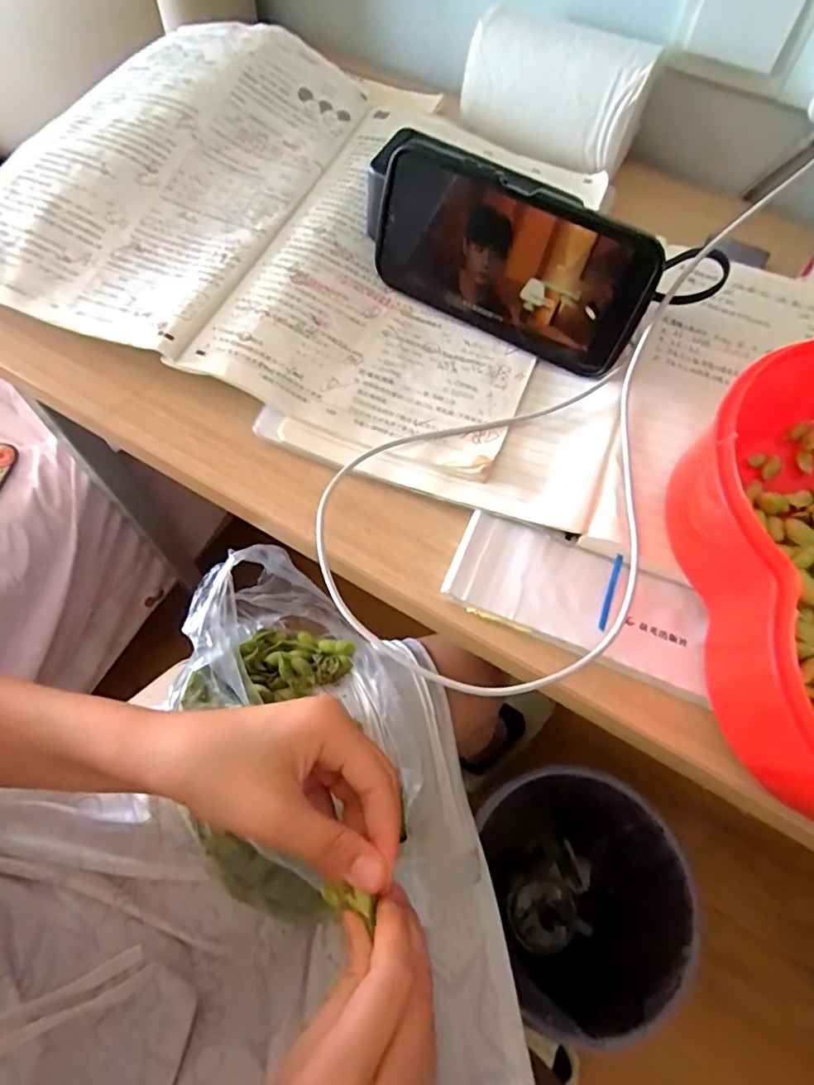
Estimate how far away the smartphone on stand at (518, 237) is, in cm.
33.1
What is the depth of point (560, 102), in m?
0.390
